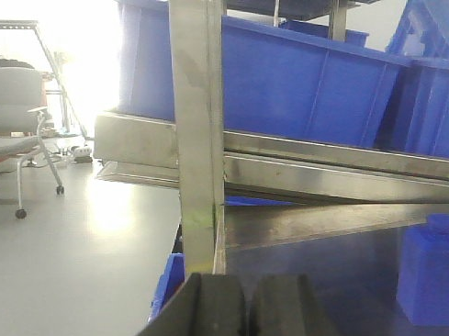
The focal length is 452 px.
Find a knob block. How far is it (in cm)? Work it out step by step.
Pixel: (437, 270)
Opposite edges: (433, 325), (443, 214)
Size in pixels = √((443 - 433)² + (325 - 214)²) = 111 px
Physical size ≈ 9.1 cm
Depth = focal length × physical size / size in pixels = 452 × 9.1 / 111 = 37.1 cm
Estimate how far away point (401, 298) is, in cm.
38.8
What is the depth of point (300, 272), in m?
0.452
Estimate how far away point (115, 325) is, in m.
1.652
